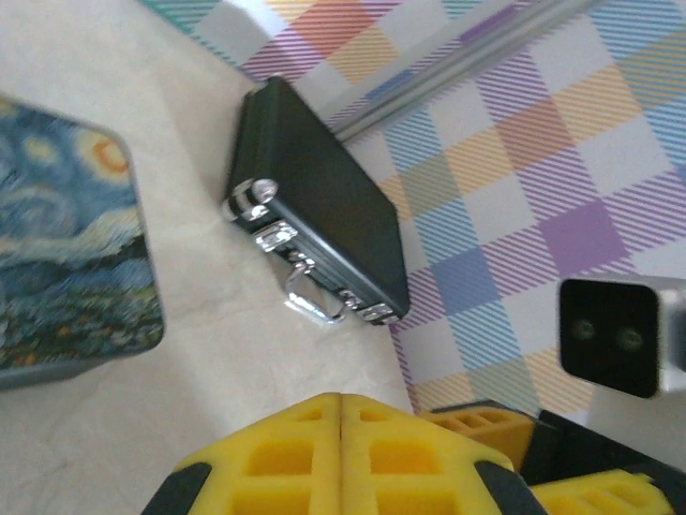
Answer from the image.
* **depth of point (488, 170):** 67 cm.
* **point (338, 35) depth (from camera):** 59 cm.
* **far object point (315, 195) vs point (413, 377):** Point (413, 377).
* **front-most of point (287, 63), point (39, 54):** Point (39, 54).
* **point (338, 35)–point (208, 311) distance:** 44 cm.
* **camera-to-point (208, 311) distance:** 35 cm.
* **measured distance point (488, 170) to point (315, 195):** 35 cm.
